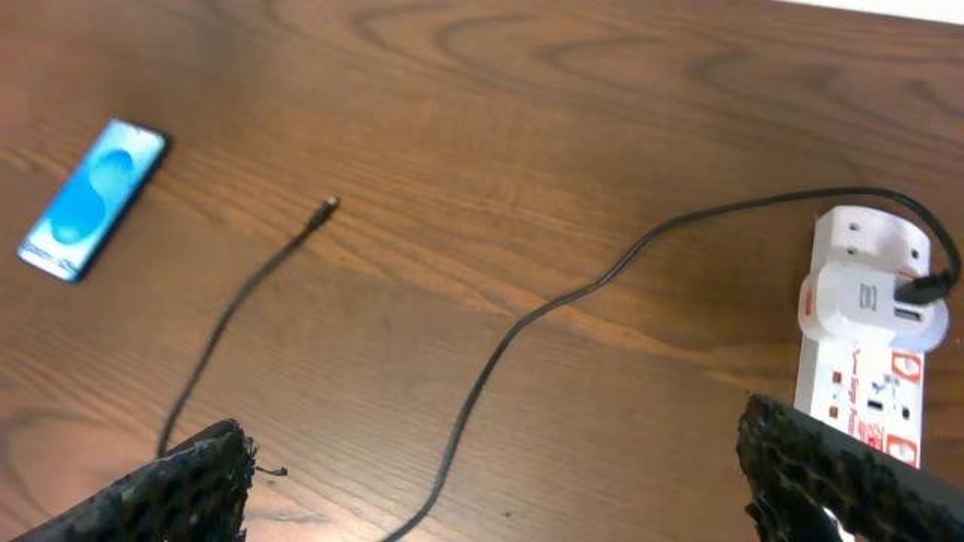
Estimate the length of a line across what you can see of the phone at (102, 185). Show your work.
Real size ≈ 15.6 cm
Edge pixels: (44, 270), (143, 128)
Size in the image = √((143 − 44)² + (270 − 128)²) = 173 px
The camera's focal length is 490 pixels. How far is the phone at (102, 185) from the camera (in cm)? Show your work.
Distance from the camera = focal length × real size / size in the image = 490 × 15.6 / 173 = 44.2 cm
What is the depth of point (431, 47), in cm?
46.8
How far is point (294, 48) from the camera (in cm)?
49.0
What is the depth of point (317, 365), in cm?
37.9
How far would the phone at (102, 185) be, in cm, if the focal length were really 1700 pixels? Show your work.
Distance from the camera = focal length × real size / size in the image = 1700 × 15.6 / 173 = 153.3 cm
